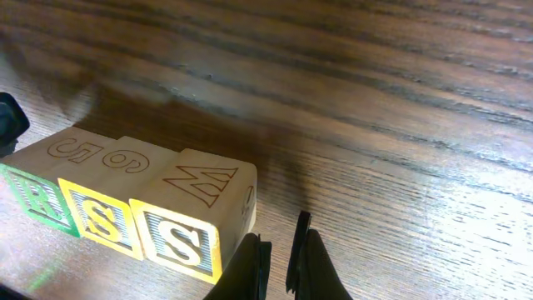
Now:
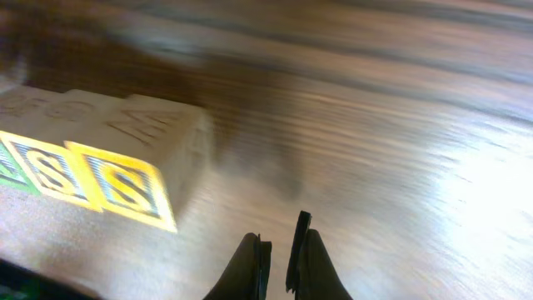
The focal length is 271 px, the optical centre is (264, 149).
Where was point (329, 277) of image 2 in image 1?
on the gripper
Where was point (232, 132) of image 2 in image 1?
[278, 190]
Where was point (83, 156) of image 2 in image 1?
[144, 213]
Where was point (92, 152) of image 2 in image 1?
[154, 211]
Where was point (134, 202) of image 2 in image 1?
[187, 258]
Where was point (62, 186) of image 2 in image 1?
[108, 233]
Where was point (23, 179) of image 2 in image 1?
[68, 222]
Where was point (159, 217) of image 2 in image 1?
[210, 273]
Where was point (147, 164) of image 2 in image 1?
[210, 225]
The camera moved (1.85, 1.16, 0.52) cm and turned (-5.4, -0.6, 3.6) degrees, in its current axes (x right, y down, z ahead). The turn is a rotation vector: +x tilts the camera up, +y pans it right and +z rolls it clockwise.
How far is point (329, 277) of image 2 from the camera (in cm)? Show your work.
In image 1: it moves with the camera, so can't triangulate
Depth ≈ 6.1 cm
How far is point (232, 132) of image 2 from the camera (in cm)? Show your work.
In image 1: (278, 190)
Lens distortion: small
Without the rotation = (278, 190) rotated by (5.4, 0.6, -3.6) degrees = (282, 163)
Disparity in x = 282 − 232 = 50 px
Pixels from centre = 282 − 264 = 18 px
Depth = (focal length × move right − pixels from centre × move ahead) / disparity = (271 × 1.85 − 18 × 0.52) / 50 = (501.35 − 9.36) / 50 = 491.99 / 50 = 9.8 cm
